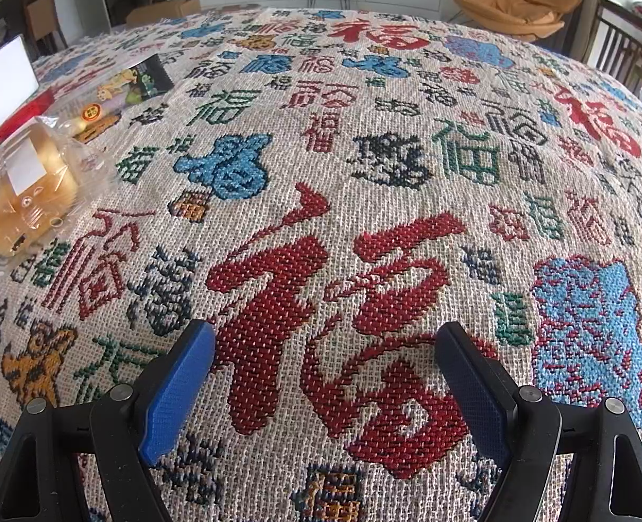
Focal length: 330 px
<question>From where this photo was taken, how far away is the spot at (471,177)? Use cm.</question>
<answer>17.0 cm</answer>
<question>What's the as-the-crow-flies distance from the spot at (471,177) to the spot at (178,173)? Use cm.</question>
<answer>16.9 cm</answer>
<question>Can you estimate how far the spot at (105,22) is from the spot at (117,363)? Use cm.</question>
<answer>382.8 cm</answer>
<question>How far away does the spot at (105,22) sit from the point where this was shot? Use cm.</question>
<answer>213.6 cm</answer>
